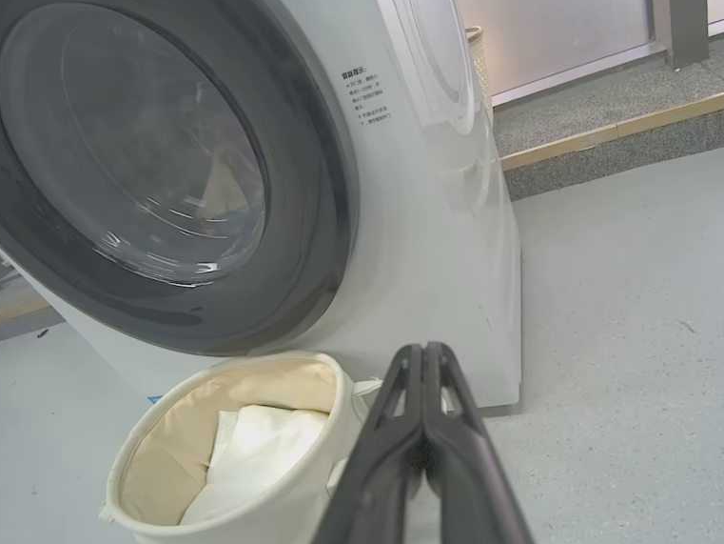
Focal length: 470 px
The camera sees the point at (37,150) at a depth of 56.5 cm.
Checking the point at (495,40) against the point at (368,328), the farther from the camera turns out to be the point at (495,40).
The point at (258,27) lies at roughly 37.1 cm from the camera.
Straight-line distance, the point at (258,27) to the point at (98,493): 90.7 cm.
